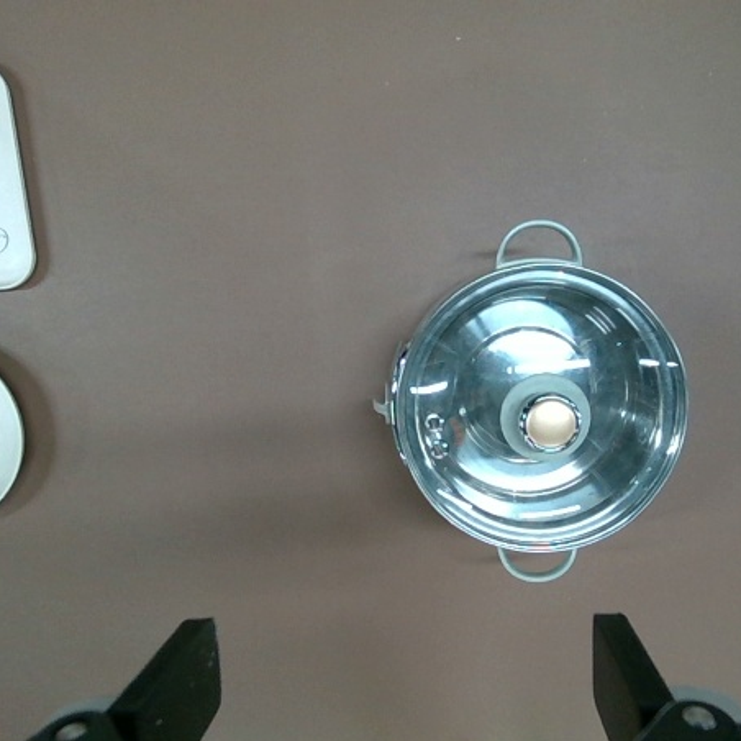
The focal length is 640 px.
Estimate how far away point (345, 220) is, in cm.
63.2
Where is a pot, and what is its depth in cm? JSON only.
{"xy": [533, 409], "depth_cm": 47.2}
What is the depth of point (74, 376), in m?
0.652
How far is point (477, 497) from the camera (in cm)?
56.4
